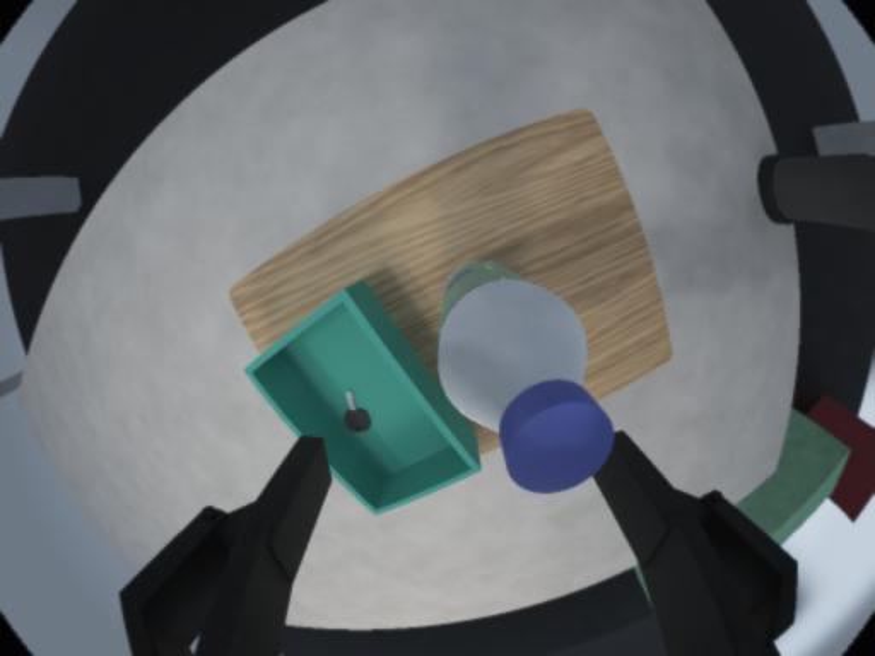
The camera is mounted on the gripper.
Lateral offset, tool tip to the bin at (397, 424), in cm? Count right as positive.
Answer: -5.0
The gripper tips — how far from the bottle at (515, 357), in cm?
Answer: 4.2
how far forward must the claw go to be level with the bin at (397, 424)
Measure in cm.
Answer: 17.3
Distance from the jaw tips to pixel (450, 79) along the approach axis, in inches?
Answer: 7.2
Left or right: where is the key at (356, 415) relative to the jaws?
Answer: left
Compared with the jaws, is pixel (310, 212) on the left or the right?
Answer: left
